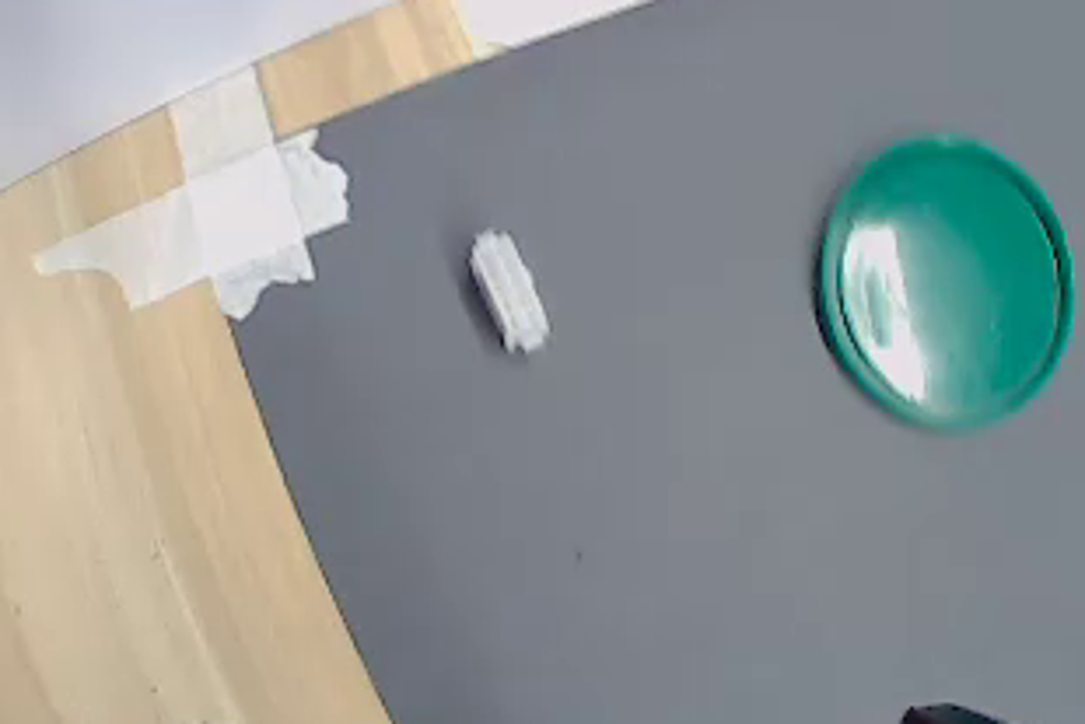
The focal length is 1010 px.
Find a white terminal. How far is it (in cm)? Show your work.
Position in the image: (509, 295)
Edges: (481, 232), (537, 353)
Size in the image = sqrt((537 - 481)^2 + (353 - 232)^2) = 133 px
Actual size: about 3.3 cm
Depth = focal length * actual size / size in the image = 1010 * 3.3 / 133 = 25.1 cm
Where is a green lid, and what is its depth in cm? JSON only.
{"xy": [950, 281], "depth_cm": 27.1}
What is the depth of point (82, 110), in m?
0.257
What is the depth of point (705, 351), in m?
0.266
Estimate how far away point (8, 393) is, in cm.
25.4
